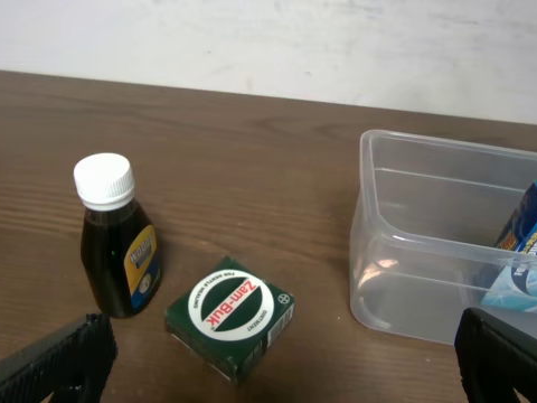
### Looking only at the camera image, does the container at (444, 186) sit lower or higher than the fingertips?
The container at (444, 186) is higher in the camera image.

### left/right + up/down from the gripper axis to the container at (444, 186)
In the end effector's frame, pointing the fingers straight at the container at (444, 186) calls for a shift of 5.6 inches to the right and 2.0 inches down.

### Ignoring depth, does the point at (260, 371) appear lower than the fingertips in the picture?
Yes.

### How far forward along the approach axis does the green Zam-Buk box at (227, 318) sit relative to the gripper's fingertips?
4.1 inches along the approach axis.

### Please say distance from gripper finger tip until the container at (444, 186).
Around 10.2 inches to the container at (444, 186).

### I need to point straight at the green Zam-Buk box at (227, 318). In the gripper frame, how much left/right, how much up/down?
It's 1.2 inches to the left and 3.8 inches down in the gripper's frame.

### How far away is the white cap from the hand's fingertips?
It measures 5.9 inches.

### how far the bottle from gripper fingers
Close to 6.0 inches.

